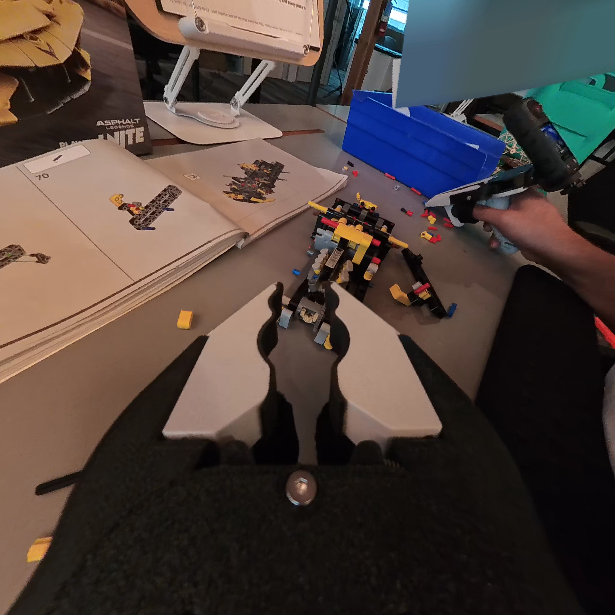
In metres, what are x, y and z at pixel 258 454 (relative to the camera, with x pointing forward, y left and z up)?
(0.156, 0.030, -0.089)

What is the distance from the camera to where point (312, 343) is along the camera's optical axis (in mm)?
218

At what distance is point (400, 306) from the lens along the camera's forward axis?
278mm

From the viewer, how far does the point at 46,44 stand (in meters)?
0.228

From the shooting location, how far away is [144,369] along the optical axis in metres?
0.170

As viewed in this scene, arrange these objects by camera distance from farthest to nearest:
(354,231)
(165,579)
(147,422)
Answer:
(354,231) > (147,422) > (165,579)

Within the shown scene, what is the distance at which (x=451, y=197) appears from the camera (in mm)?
411

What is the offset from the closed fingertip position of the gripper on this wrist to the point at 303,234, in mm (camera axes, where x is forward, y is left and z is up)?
(167, 5, 76)

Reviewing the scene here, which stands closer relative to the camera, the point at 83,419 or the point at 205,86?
the point at 83,419

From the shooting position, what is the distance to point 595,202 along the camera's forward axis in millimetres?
987

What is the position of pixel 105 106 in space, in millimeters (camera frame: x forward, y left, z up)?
(283, 221, 220)

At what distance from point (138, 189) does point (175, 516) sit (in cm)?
30.1

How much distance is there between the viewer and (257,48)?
369 mm

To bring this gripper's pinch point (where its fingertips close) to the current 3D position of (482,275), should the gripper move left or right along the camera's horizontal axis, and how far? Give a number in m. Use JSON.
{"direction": "right", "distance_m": 0.249}

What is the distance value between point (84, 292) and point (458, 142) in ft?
1.807

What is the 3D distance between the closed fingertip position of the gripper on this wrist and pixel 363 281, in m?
0.111

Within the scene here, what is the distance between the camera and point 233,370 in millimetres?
80

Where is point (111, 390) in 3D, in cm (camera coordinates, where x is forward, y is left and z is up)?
(15.8, 12.0, -5.1)

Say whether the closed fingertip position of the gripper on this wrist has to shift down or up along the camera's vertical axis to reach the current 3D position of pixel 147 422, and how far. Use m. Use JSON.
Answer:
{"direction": "down", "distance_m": 0.043}

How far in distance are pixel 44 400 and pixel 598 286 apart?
0.548m

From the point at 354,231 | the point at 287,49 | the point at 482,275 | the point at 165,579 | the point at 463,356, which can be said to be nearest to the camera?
the point at 165,579

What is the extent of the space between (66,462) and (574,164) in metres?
0.541

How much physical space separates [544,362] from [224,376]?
30.3cm

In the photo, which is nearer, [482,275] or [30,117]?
[30,117]

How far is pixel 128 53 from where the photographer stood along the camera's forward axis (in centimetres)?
27.6

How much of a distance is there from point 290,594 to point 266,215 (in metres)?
0.322
